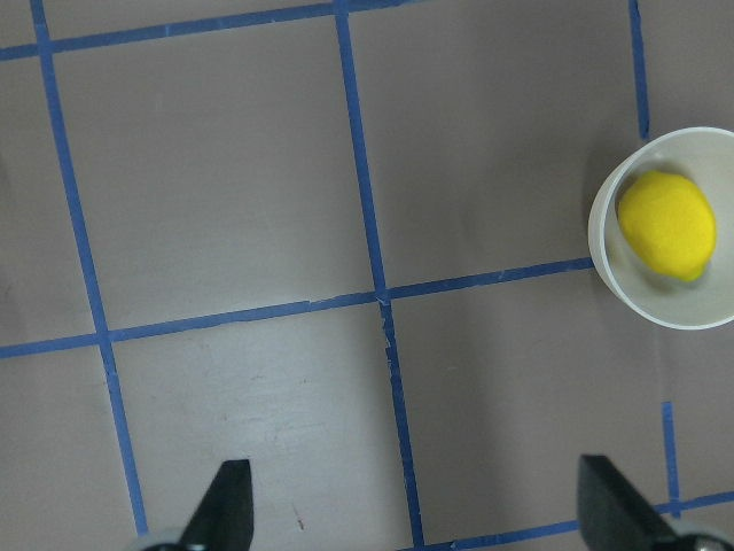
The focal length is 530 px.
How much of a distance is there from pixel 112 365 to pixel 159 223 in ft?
0.42

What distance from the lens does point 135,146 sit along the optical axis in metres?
0.44

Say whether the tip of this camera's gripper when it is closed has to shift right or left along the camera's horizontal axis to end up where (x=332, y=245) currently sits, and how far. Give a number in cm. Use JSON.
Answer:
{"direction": "left", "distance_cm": 4.6}

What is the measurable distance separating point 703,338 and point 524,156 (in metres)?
0.23

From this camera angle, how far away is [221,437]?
46.7 cm

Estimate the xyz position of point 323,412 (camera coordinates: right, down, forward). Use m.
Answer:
(-0.042, 0.122, 0.469)

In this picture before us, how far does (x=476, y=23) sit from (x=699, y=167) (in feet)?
0.71

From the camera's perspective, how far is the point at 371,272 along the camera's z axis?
0.46m

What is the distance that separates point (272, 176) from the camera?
0.44m

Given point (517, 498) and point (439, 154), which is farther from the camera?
point (517, 498)

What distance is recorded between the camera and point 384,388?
46.8 cm

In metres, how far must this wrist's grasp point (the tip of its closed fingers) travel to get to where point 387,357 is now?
0.31

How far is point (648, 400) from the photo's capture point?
18.91 inches

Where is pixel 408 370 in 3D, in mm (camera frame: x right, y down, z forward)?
(32, 84, 468)

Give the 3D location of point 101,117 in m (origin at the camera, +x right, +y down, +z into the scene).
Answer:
(-0.221, -0.128, 0.433)

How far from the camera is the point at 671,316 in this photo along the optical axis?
0.42 metres

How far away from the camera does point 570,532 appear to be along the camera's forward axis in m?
0.49

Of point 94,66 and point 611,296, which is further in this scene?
point 611,296

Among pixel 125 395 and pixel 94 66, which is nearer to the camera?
pixel 94 66

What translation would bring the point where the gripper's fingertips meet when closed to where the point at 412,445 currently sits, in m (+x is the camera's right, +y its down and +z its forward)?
(0.024, 0.095, 0.315)

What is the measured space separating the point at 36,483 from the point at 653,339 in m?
0.56

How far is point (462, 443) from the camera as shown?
477 millimetres

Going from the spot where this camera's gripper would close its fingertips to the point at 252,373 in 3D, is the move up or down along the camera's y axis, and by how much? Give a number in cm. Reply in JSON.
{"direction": "down", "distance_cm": 2.8}

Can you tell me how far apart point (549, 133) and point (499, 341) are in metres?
0.18

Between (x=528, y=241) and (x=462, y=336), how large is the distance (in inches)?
3.95
